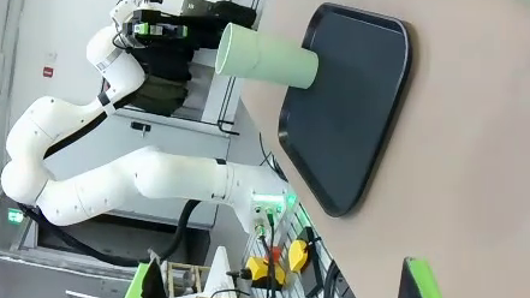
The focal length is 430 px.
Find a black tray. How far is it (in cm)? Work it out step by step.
Location: (337, 123)
Edge pixels: (314, 193), (371, 14)
Span in the image = √((371 - 314)² + (193 - 14)²) = 188 px
Actual span ≈ 26.5 cm
Depth = focal length × actual span / span in the image = 430 × 26.5 / 188 = 60.6 cm
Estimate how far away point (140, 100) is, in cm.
409.2
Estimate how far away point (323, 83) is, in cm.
68.5
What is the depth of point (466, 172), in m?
0.364
